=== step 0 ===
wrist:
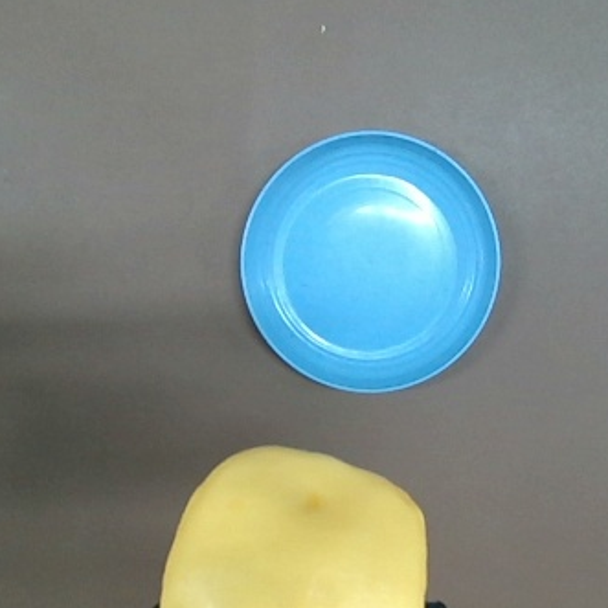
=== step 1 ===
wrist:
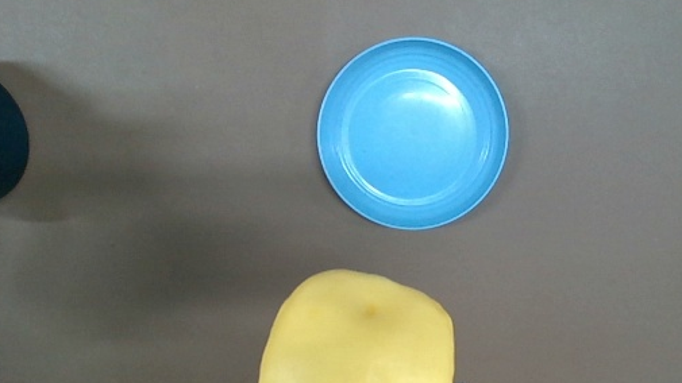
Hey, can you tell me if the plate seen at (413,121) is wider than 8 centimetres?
Yes.

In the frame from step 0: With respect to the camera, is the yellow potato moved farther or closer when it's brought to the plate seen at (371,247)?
Farther.

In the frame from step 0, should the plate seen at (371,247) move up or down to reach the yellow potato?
Down.

